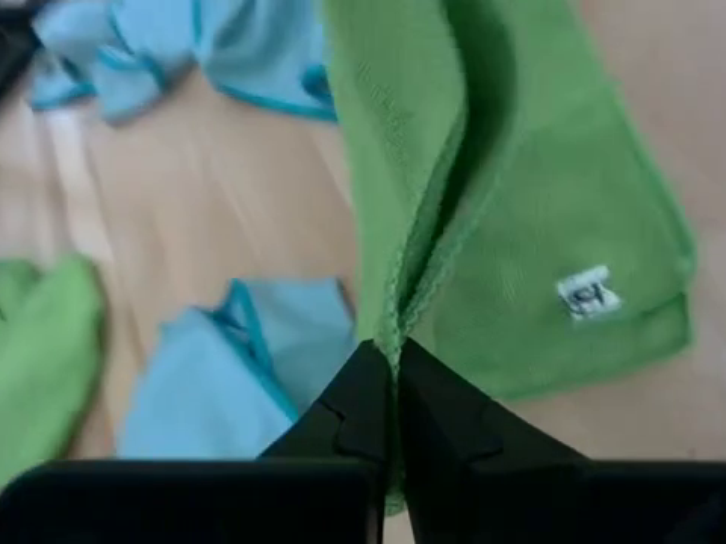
Of the spot at (65, 266) and the spot at (50, 114), which sits deeper in the scene?
The spot at (50, 114).

How far is it from the spot at (623, 366) over to the spot at (132, 281)?
32.6 centimetres.

So how far away from us is the spot at (596, 115) in this picture?
22.0 centimetres.

When you look at this photo, can you tell me which of the two, the spot at (623, 366) or the spot at (132, 281), is positioned farther away from the camera that took it?
The spot at (132, 281).

Which would the camera see as farther away: the spot at (583, 407) or the spot at (29, 43)?
The spot at (29, 43).

Not the pixel distance, the real one: how far is the spot at (65, 266) from the spot at (50, 114)?
20.3 centimetres.

how far between the spot at (583, 407) and the spot at (29, 43)
60.7 centimetres.

